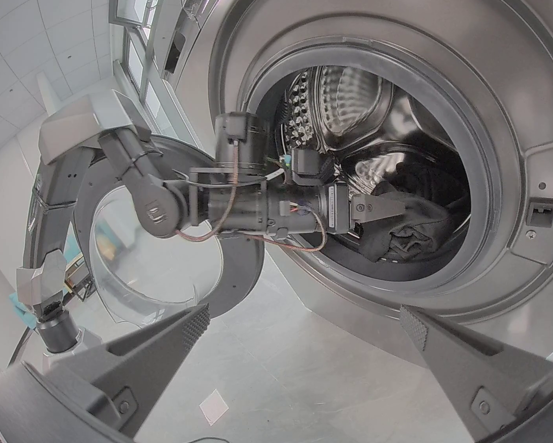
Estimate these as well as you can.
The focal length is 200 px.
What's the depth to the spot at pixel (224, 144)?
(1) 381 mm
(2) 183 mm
2
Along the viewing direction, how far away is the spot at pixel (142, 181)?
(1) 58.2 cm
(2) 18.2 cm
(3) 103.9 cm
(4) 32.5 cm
2
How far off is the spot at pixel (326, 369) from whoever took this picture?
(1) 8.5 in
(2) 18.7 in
2
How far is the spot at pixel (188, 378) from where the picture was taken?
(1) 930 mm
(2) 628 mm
2
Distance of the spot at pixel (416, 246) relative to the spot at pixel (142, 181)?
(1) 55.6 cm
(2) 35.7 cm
2
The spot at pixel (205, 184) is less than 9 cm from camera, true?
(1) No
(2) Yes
1
